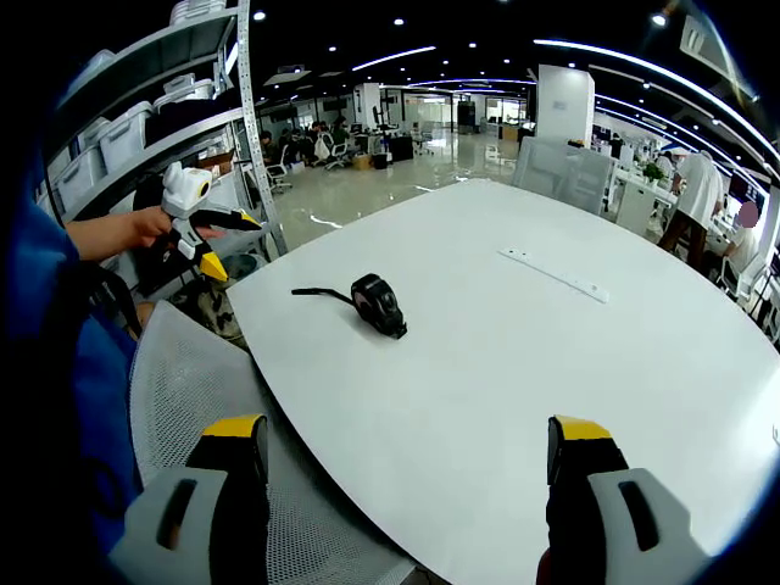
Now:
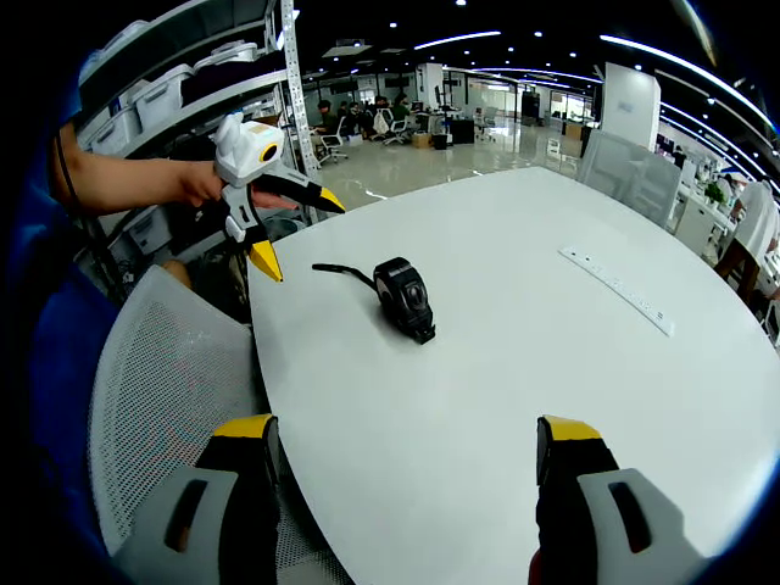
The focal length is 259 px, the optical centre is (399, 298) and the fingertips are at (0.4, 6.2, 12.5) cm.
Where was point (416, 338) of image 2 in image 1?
[393, 335]
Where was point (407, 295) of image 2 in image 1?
[382, 301]
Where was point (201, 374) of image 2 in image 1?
[220, 389]
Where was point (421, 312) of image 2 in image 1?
[394, 314]
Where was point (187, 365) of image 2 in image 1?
[207, 382]
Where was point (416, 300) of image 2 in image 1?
[389, 304]
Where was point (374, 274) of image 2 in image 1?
[352, 289]
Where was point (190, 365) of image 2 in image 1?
[210, 382]
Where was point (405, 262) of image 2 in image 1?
[376, 277]
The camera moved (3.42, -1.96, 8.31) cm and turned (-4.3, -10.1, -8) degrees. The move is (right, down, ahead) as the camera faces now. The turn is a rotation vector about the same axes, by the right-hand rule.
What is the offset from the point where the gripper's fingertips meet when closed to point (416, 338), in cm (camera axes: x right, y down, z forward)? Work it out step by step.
Match in image 1: (393, 335)
Lens distortion: small
Without the rotation = (393, 335) rotated by (4.3, 10.1, 8) degrees = (435, 318)
Disparity in y = 318 − 338 = -20 px
Pixels from centre = 318 − 298 = 20 px
Depth = (focal length × move down − pixels from centre × move ahead) / disparity = (259 × (-1.96) − 20 × 8.31) / (-20) = (-507.64 − 166.2) / (-20) = -673.84 / (-20) = 33.7 cm
Right of the camera = (x − centre x) × depth / focal length = (416 − 399) × 33.7 / 259 = 2.2 cm
Down from the camera = (y − centre y) × depth / focal length = (338 − 298) × 33.7 / 259 = 5.2 cm
Offset = (right, down, depth) − fingertips = (2.2, 5.2, 33.7) − (0.4, 6.2, 12.5) = (1.8, -1.0, 21.2) cm
Would the fingertips close on that exact spot? no
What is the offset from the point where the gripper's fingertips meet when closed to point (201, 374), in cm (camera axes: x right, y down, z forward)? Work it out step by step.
Match in image 1: (220, 389)
Lens distortion: too large to triangulate
Depth by eye ≈ 22.8 cm
Right of the camera ≈ -23.3 cm
Down from the camera ≈ 9.0 cm
Offset = (right, down, depth) − fingertips = (-23.3, 9.0, 22.8) − (0.4, 6.2, 12.5) = (-23.7, 2.8, 10.3) cm
Would the fingertips close on that exact spot? no
